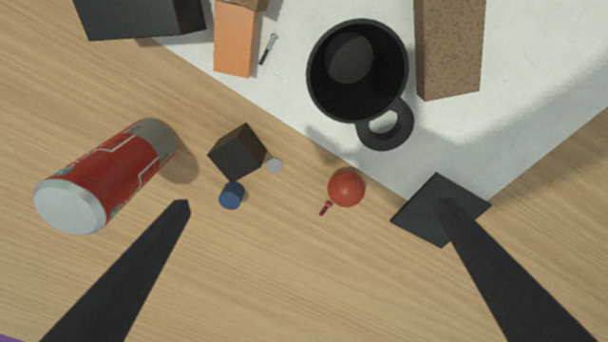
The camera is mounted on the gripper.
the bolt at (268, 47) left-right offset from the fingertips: Left: 0.040m.
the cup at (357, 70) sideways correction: Right: 0.045m.
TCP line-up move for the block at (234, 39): Left: 0.068m, up: 0.046m.
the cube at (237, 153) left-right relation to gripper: Left.
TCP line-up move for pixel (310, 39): Left: 0.001m, up: 0.045m.
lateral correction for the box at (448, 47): Right: 0.115m.
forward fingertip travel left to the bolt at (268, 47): 0.197m.
